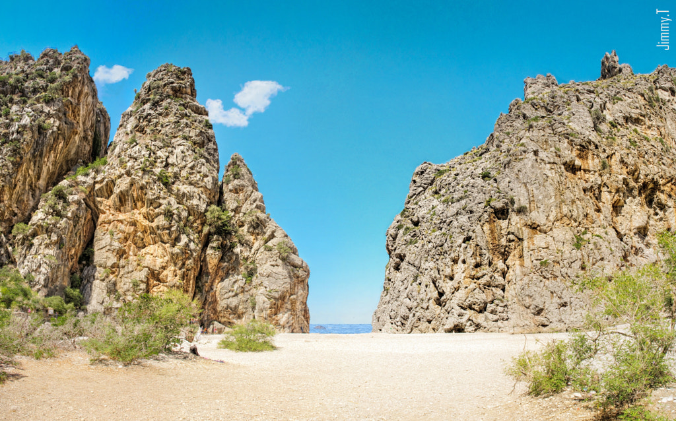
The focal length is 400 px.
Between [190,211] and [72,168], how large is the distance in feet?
41.1

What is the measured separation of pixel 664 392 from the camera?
25.8 ft

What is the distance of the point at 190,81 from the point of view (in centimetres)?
4859

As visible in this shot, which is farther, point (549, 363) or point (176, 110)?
point (176, 110)

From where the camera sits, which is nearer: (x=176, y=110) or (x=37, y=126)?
(x=37, y=126)

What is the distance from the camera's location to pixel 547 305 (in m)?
30.1

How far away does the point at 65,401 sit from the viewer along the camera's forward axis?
876cm

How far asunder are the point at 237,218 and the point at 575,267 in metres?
32.6

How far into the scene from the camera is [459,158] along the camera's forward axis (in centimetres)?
4831

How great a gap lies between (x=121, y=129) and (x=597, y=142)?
47.5m

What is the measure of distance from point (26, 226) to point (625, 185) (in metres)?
51.6

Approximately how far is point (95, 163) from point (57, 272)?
1262 cm

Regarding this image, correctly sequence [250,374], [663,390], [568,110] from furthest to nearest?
[568,110] → [250,374] → [663,390]

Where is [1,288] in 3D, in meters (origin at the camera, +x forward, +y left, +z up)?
(26.25, 21.96, -5.06)

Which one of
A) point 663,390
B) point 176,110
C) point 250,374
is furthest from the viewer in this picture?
point 176,110

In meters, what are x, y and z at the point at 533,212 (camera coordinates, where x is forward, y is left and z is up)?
(33.53, -16.27, -0.19)

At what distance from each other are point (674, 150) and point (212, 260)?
4641 centimetres

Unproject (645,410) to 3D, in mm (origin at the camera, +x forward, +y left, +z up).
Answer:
(7426, -5688, -3688)

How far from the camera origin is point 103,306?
34.4m

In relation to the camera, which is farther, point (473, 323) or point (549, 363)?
point (473, 323)

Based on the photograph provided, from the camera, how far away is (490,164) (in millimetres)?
40469

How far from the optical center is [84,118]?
42531 millimetres

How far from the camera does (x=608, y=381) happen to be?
789cm
